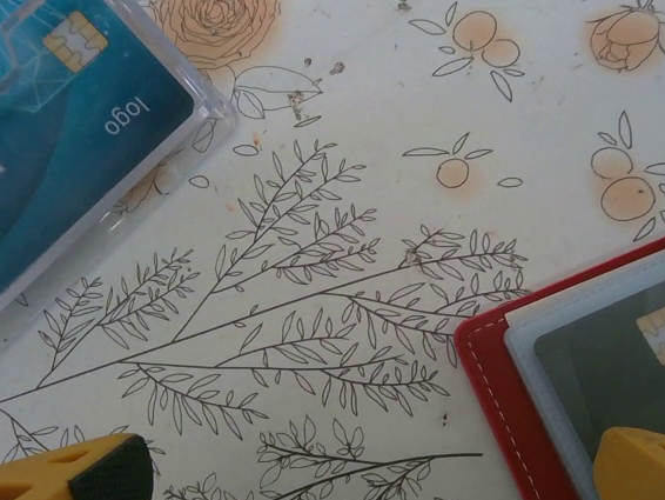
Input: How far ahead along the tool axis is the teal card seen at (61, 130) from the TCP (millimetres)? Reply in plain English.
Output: Projected onto the approach axis, the distance from the fingertips to the teal card seen at (61, 130) comes to 46 mm.
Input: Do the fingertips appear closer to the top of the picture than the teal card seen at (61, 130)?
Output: No.
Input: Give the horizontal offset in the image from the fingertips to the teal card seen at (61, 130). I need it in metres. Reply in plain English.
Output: The left/right displacement of the teal card seen at (61, 130) relative to the tool tip is 0.075 m to the left.
